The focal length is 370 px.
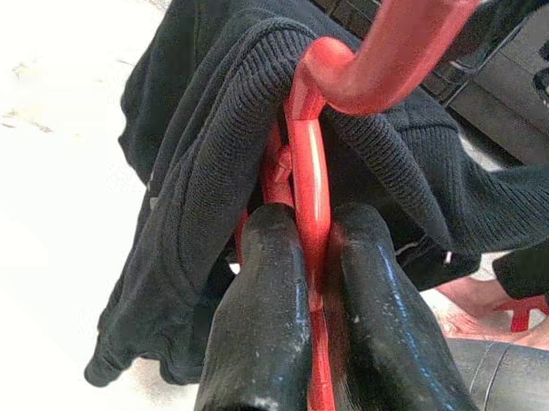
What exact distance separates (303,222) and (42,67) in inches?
40.25

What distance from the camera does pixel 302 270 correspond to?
70mm

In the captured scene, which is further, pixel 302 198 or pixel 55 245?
pixel 55 245

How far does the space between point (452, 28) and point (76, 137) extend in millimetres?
906

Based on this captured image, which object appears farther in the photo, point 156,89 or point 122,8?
point 122,8

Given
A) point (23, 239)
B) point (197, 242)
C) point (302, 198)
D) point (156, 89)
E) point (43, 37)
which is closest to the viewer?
point (302, 198)

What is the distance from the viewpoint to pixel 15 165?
0.744 meters

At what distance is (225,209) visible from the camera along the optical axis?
4.69 inches

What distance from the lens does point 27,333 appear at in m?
0.619

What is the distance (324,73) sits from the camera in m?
0.065

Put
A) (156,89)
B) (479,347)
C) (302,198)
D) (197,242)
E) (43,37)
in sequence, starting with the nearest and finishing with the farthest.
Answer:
(302,198), (197,242), (156,89), (479,347), (43,37)

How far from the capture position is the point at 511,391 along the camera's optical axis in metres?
0.285

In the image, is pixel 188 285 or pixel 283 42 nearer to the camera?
pixel 283 42

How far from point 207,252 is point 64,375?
632 mm

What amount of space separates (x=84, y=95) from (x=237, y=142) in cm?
92.7

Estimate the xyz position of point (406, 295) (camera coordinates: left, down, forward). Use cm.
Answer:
(-2.2, 1.5, 6.1)

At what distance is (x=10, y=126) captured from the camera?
0.778 m

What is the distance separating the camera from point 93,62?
3.052 ft

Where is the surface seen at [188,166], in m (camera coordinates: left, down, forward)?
(0.029, -0.013, 0.123)

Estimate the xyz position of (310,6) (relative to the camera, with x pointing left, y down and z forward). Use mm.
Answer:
(-15, -85, 155)

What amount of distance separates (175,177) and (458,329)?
1003 millimetres

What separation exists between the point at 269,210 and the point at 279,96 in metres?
0.027

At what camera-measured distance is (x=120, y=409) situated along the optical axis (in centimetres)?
61.2
